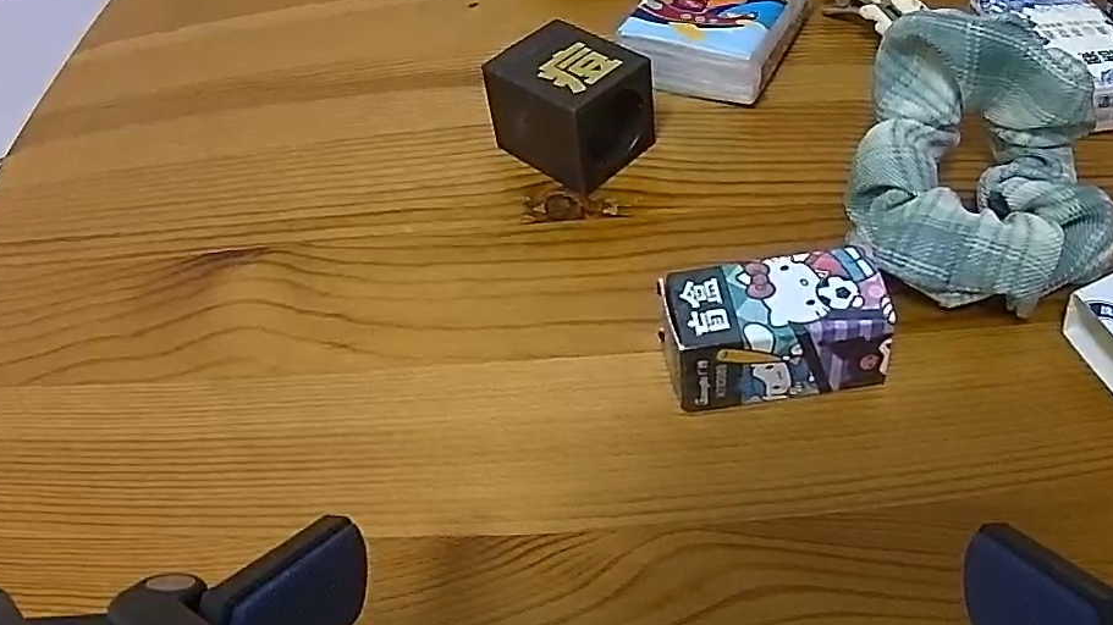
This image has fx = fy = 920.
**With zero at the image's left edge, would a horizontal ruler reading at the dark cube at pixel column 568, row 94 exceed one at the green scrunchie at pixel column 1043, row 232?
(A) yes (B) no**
(B)

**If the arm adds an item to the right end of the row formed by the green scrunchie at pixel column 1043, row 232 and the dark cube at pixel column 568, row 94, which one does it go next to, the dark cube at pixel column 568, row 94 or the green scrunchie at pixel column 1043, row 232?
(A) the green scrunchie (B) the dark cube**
(A)

